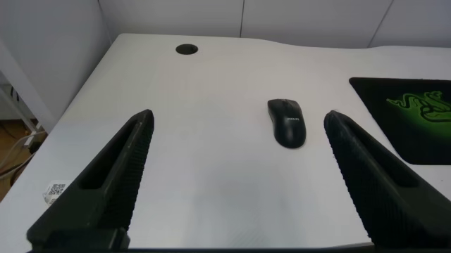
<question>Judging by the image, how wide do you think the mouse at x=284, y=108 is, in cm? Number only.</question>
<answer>5.0</answer>
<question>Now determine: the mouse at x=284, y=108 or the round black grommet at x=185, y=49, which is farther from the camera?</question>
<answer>round black grommet</answer>
